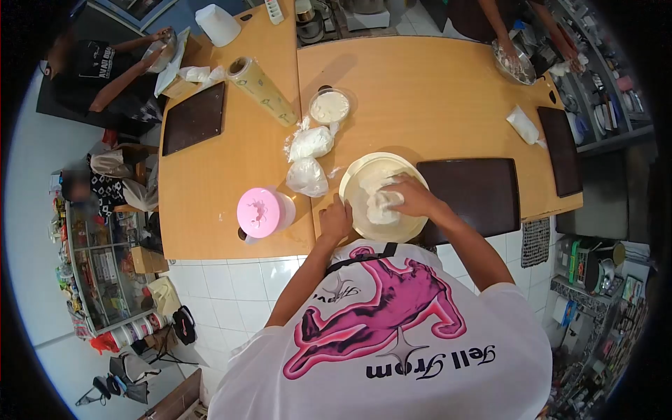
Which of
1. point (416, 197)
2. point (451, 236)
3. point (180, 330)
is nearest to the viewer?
point (451, 236)

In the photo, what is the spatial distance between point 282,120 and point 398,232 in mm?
462

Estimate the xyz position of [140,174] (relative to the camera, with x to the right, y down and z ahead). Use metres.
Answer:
(-1.483, -0.282, 1.103)

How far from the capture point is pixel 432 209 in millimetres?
416

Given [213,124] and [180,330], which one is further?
[180,330]

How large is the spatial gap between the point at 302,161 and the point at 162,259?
189.6 centimetres

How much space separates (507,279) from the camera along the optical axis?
0.294 m

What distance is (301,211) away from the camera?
0.634 meters

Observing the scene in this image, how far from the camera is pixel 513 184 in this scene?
52.9cm

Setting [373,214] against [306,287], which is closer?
[306,287]

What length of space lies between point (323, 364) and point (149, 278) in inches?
90.45

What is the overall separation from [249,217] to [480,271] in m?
0.512

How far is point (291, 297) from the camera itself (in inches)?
15.54

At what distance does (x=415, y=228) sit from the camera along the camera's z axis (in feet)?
1.706

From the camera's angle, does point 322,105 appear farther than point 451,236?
Yes

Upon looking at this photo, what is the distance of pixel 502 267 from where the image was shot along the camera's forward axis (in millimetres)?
303

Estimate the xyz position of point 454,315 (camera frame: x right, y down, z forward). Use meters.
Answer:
(0.154, 0.135, 0.225)

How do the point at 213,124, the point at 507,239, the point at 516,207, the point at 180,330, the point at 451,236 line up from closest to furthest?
the point at 451,236, the point at 516,207, the point at 213,124, the point at 507,239, the point at 180,330

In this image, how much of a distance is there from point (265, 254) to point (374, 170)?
16.52 inches

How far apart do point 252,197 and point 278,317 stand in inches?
10.88

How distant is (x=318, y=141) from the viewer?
1.845ft

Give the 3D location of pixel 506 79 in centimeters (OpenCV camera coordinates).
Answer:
(66.8, -52.0, 51.8)

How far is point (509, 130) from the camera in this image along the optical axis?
1.696 ft
